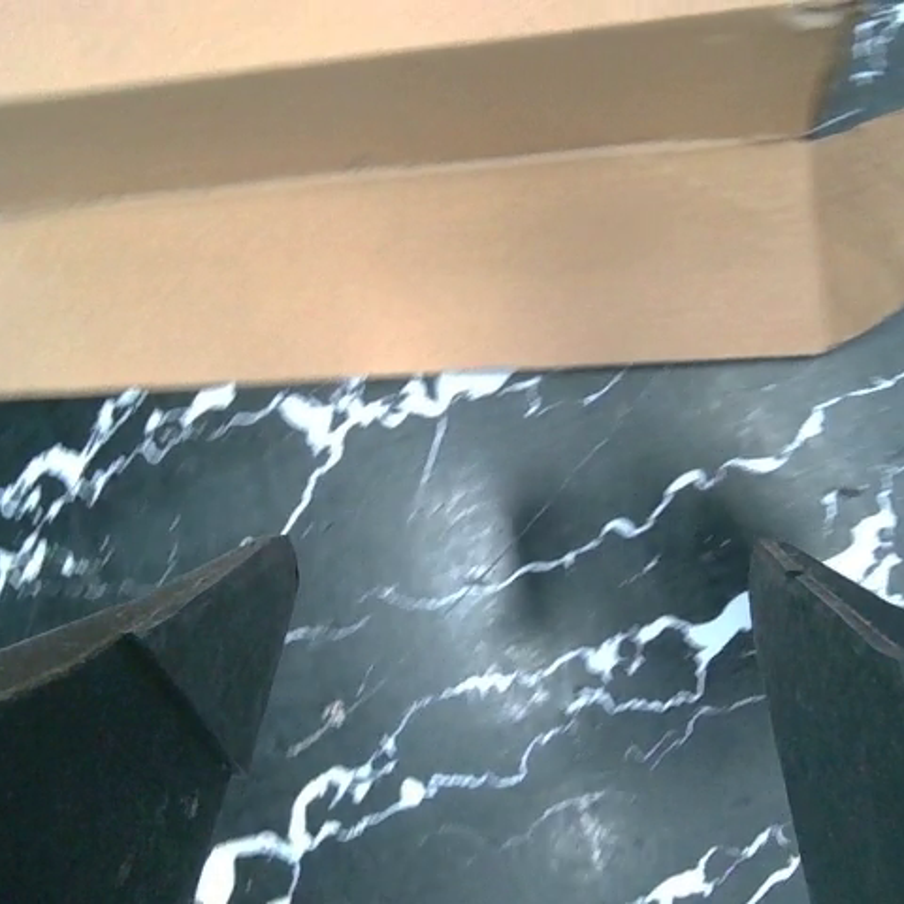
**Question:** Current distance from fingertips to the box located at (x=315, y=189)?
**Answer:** About 5.9 in from the box located at (x=315, y=189).

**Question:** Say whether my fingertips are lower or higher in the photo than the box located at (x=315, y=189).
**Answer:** In the photo, the fingertips appear lower than the box located at (x=315, y=189).

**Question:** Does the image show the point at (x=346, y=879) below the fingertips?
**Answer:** Yes.

